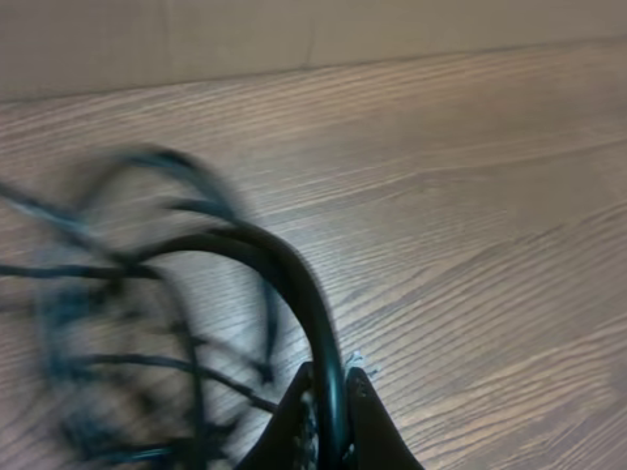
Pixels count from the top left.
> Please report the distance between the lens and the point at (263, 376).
~14.2 inches.
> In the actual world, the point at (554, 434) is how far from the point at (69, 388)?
~16.8 inches.
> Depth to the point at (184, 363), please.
~13.9 inches.
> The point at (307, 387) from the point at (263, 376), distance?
~11.7 inches.
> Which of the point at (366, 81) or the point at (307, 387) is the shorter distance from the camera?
The point at (307, 387).
